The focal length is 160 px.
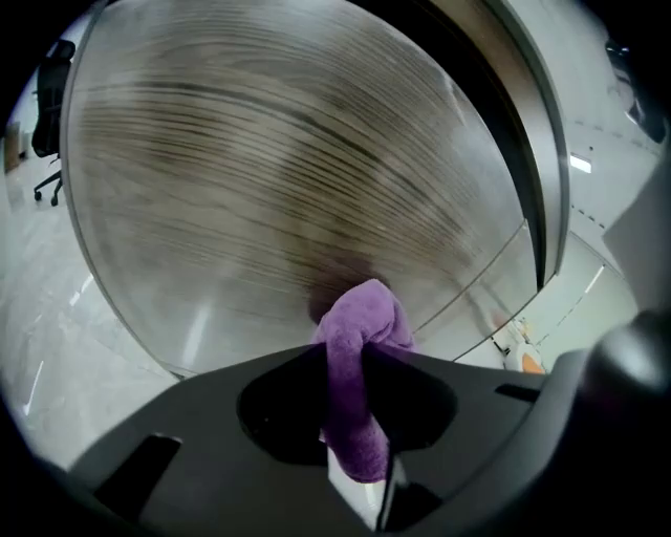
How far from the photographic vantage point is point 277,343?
131 millimetres

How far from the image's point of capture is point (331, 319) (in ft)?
0.31

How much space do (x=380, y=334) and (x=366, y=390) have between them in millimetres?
38

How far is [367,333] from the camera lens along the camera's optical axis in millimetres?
94

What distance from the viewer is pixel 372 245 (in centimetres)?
8.3

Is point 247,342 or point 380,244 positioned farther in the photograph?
point 247,342

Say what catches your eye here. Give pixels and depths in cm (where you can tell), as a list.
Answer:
- cloth (356, 358): 8.7 cm
- wooden cabinet door (283, 177)

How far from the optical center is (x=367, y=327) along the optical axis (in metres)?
0.09

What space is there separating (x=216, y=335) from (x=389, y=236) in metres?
0.16

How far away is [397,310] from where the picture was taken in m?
0.11

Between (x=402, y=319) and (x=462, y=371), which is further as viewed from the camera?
(x=402, y=319)

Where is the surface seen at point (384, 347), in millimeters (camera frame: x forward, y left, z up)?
(87, -27, -47)

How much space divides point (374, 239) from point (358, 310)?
45 mm

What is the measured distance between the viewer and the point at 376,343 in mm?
93

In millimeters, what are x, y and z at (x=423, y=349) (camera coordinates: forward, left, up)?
(204, -126, -122)

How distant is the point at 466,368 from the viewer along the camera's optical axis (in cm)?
5.4

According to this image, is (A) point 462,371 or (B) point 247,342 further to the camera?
(B) point 247,342
